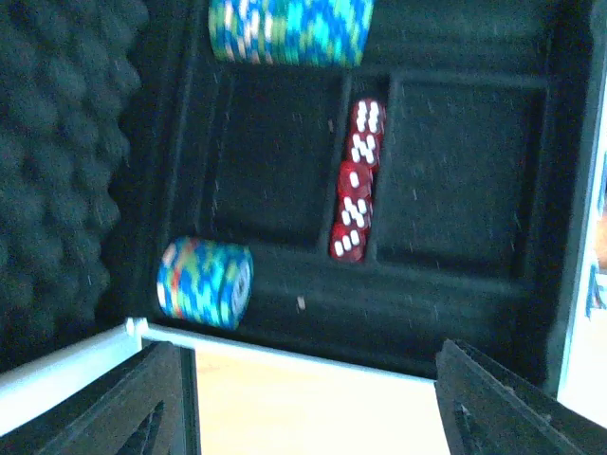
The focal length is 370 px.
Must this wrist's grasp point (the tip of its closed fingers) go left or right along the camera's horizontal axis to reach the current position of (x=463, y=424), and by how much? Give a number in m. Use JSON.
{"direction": "right", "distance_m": 0.035}

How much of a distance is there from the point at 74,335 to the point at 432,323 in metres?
0.17

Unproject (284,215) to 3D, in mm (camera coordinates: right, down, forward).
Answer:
(-9, -7, 200)

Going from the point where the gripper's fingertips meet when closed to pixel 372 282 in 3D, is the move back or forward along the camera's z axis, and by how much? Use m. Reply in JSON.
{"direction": "forward", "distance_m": 0.093}

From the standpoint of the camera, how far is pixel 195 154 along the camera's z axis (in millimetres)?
200

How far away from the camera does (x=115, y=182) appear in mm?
186

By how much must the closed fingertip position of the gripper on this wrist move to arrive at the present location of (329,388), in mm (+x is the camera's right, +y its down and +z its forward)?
(15, 54, 112)

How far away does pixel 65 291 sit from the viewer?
6.35 inches

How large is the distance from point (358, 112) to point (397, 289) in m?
0.09

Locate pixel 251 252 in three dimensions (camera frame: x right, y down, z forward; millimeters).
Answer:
(-26, 13, 199)

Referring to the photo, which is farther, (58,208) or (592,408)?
(592,408)

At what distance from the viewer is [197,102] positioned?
0.20 metres

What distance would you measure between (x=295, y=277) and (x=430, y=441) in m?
0.11

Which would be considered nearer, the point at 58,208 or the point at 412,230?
the point at 58,208

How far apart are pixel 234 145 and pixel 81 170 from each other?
0.252 feet

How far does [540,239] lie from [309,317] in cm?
11.5

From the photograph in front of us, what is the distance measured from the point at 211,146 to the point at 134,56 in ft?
0.19

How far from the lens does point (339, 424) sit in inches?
8.07

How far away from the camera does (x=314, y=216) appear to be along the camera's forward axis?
19.5 centimetres

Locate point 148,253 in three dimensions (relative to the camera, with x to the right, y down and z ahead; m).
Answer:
(-0.077, 0.013, 0.186)

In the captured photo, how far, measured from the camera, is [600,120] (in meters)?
0.15

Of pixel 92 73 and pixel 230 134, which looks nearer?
pixel 92 73

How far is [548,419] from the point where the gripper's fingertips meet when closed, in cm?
5.4

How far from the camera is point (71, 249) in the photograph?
0.539 ft

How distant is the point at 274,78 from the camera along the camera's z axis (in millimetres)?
201
